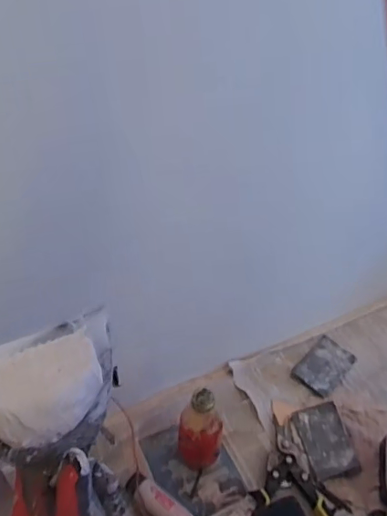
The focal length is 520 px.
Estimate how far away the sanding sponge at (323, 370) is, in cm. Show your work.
Edge pixels: (339, 344), (308, 387)
Real size ~ 9.3 cm
Size in pixels = sqrt((339 - 308)**2 + (387 - 344)**2) = 53 px
Distance = focal length * real size / size in pixels = 520 * 9.3 / 53 = 91.2 cm
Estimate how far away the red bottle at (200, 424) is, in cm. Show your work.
Edge pixels: (201, 387), (201, 469)
Real size ~ 11.5 cm
Size in pixels = 469 - 387 = 82 px
Distance = focal length * real size / size in pixels = 520 * 11.5 / 82 = 72.9 cm
